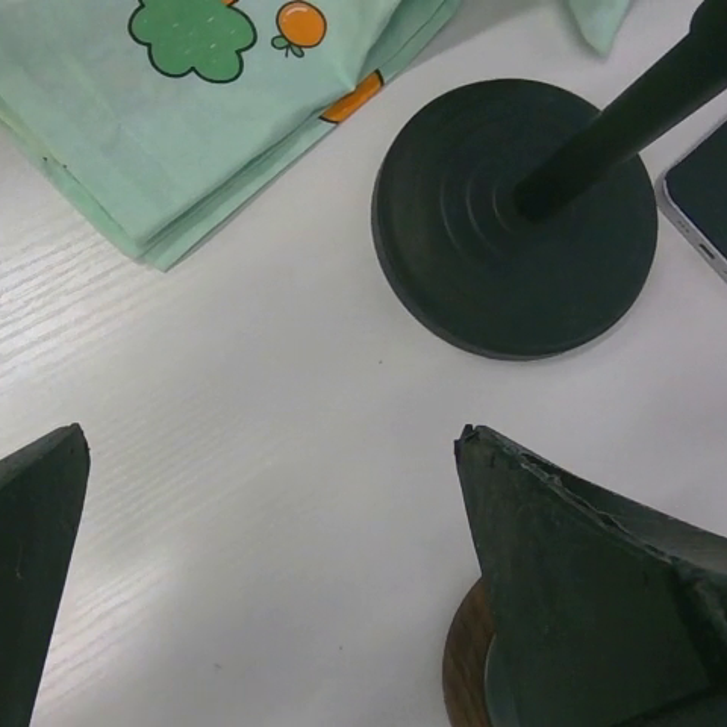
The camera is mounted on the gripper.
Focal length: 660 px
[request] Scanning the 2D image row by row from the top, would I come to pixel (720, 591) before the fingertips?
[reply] no
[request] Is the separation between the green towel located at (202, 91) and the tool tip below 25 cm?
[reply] yes
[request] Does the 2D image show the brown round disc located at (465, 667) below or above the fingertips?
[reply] below
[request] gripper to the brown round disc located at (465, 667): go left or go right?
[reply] right
